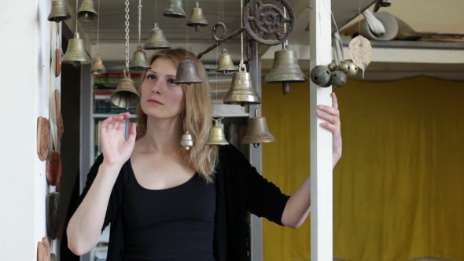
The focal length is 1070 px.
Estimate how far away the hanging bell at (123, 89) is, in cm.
273.4
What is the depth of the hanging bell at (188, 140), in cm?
277.6
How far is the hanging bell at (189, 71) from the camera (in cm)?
262.4
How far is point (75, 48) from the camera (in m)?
2.587
